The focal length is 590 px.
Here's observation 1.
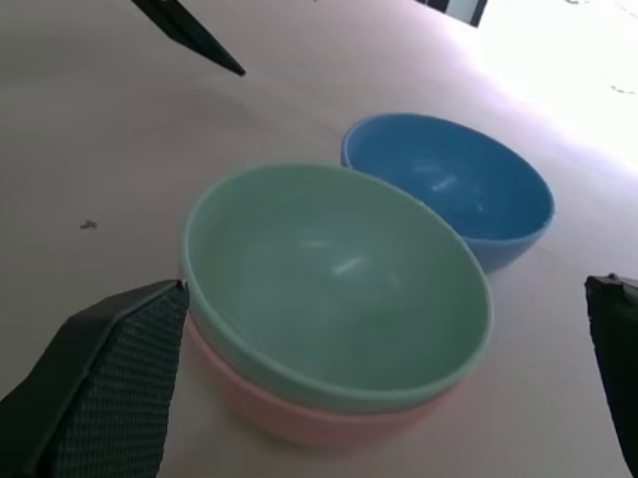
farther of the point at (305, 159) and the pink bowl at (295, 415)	The point at (305, 159).
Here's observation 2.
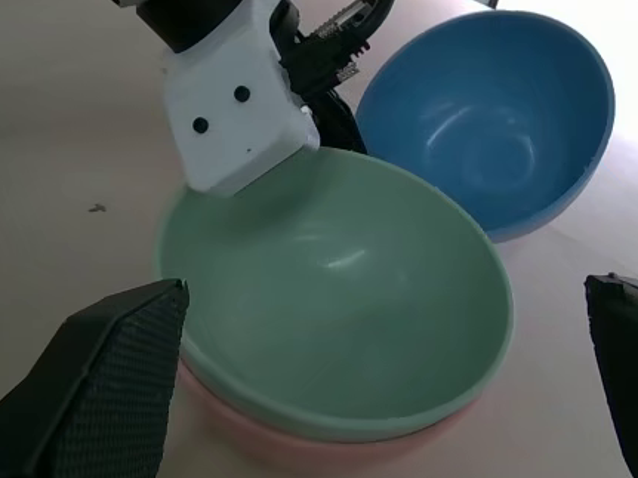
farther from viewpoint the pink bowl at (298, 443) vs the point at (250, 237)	The point at (250, 237).
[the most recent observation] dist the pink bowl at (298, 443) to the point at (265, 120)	12.7 cm.
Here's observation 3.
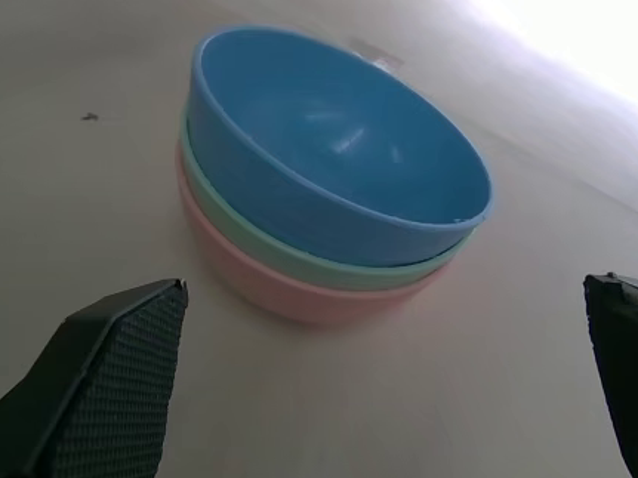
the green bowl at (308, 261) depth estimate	21.7 cm.
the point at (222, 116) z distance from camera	20.6 cm.
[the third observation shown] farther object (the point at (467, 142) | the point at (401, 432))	The point at (467, 142).
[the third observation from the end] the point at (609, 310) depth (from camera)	9.2 cm.
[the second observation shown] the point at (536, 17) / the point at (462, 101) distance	6.4 cm.
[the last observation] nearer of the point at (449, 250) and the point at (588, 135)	The point at (449, 250).
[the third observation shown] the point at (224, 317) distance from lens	25.0 cm.
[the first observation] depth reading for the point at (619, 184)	49.5 cm.
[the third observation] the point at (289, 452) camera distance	21.7 cm.
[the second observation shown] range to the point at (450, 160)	35.8 cm.
